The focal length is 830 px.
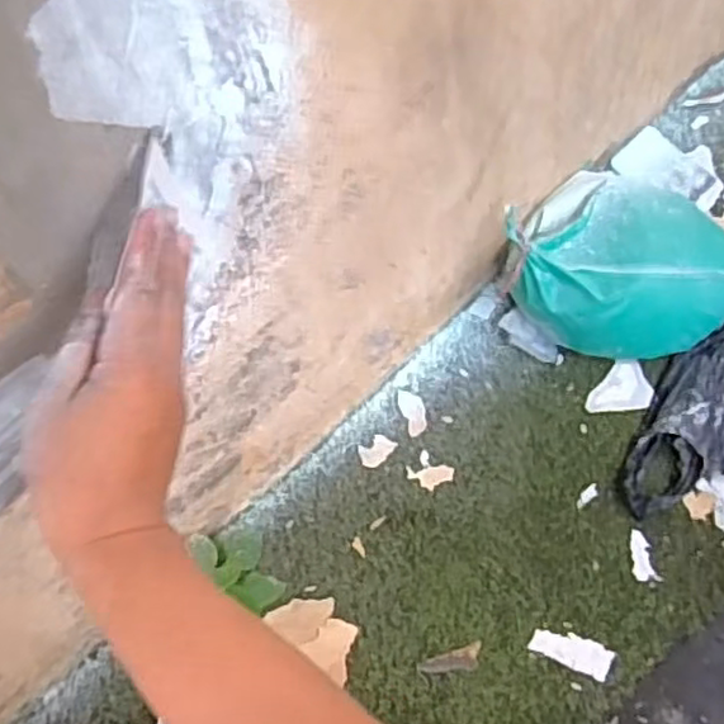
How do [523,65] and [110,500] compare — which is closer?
[110,500]

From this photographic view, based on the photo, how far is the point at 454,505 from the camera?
0.815 m

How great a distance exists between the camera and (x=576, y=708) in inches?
28.75

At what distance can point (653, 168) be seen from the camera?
3.169 ft

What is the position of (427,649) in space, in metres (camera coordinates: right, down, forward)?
(0.062, 0.258, 0.761)

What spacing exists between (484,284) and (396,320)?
14.0 centimetres

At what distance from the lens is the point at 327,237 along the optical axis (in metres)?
0.629

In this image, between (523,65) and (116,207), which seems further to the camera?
(523,65)

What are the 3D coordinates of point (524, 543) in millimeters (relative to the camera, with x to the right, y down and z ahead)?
(157, 174, 796)

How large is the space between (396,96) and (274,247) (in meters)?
0.138

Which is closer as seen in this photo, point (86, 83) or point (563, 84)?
point (86, 83)

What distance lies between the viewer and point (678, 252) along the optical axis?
32.70 inches

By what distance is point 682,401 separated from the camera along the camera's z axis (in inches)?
32.49

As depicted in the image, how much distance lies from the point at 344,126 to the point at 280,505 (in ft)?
1.327

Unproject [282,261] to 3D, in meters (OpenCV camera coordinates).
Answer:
(-0.056, -0.073, 0.610)

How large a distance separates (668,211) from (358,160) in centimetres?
43.0

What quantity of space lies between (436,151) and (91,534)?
404mm

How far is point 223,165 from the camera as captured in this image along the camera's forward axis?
50.8 centimetres

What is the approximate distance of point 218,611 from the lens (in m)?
0.386

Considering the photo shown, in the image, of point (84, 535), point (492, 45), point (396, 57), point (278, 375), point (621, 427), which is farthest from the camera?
point (621, 427)

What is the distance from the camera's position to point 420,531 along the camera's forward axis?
80.7 centimetres

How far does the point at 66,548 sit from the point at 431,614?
44.6 centimetres

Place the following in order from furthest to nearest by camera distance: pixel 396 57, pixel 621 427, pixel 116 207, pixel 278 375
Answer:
pixel 621 427 → pixel 278 375 → pixel 396 57 → pixel 116 207
